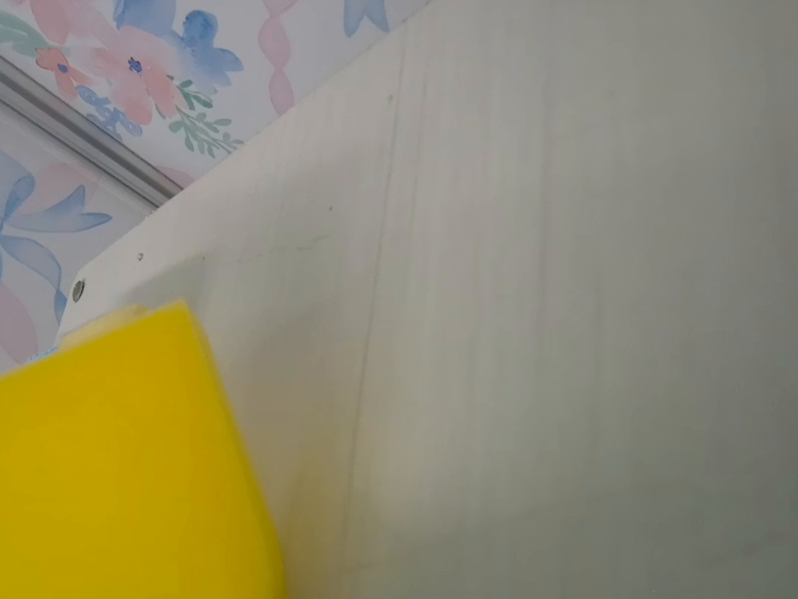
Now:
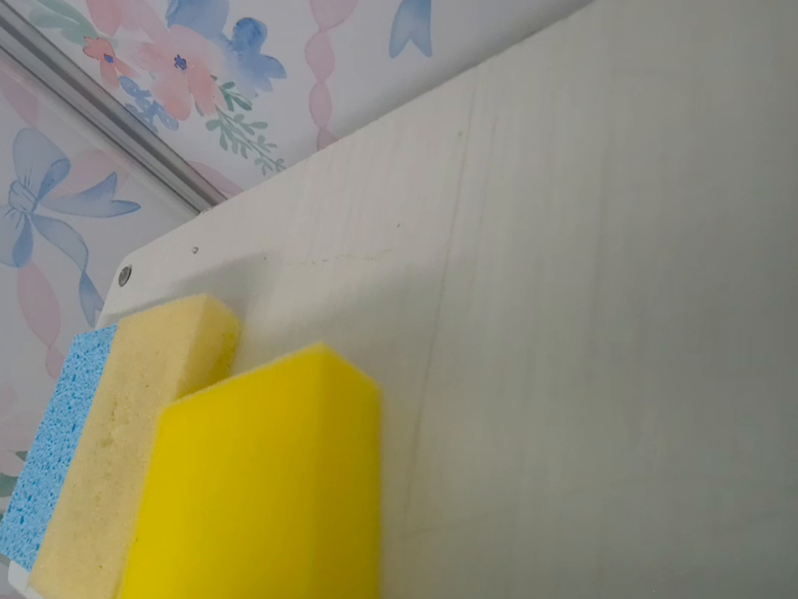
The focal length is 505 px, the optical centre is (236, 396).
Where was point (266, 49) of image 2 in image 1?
[218, 41]
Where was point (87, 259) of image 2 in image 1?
[59, 276]
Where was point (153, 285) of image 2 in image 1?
[102, 298]
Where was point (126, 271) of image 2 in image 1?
[80, 285]
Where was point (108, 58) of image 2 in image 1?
[62, 67]
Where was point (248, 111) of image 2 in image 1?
[209, 109]
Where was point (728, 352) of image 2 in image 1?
[704, 325]
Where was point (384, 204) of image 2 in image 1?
[316, 185]
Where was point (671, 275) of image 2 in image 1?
[629, 234]
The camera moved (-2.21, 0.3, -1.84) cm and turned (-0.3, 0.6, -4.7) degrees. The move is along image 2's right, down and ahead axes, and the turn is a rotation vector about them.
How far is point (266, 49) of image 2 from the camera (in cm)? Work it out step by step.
Same point in image 1: (218, 41)
Lens distortion: small, but non-square pixels can throw off triangulation
Estimated depth ≈ 42.8 cm
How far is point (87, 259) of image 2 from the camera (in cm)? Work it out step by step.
Same point in image 1: (59, 276)
Lens distortion: small, but non-square pixels can throw off triangulation
Estimated depth ≈ 60.4 cm
